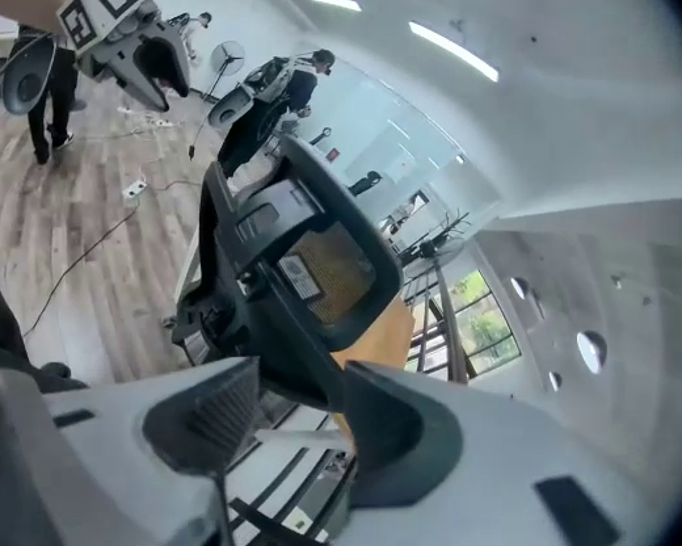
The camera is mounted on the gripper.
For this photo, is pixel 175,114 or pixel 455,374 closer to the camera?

pixel 455,374

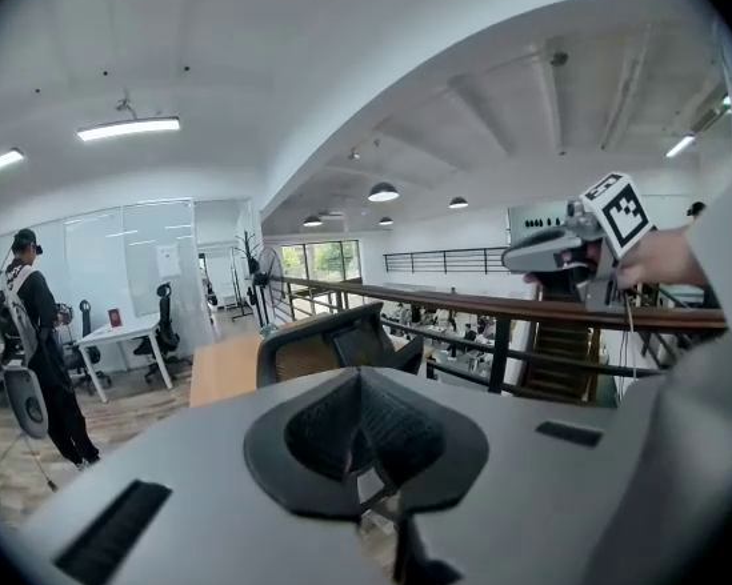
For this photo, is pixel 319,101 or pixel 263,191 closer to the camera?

pixel 319,101

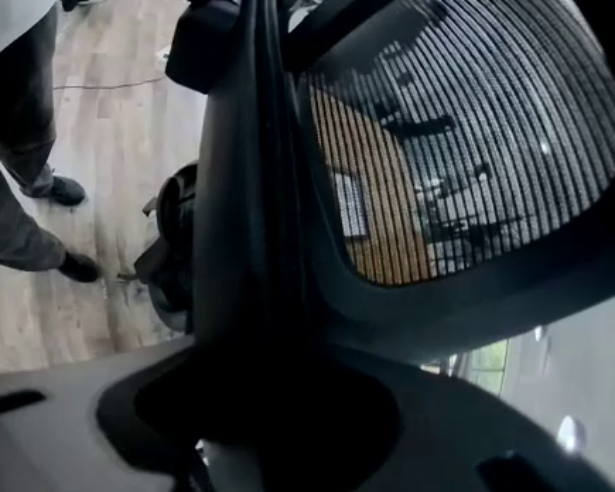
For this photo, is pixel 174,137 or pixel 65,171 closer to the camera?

pixel 65,171

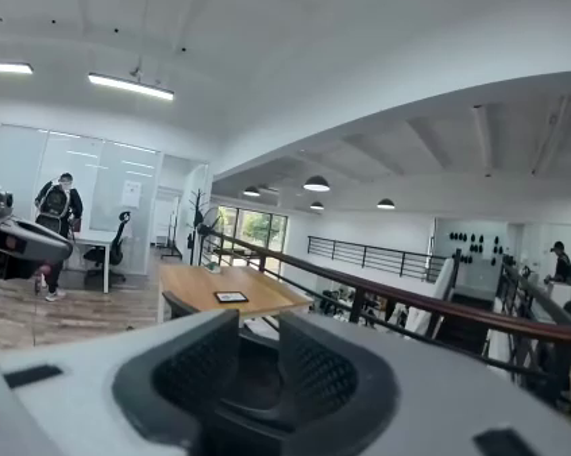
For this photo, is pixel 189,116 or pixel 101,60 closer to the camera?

pixel 101,60

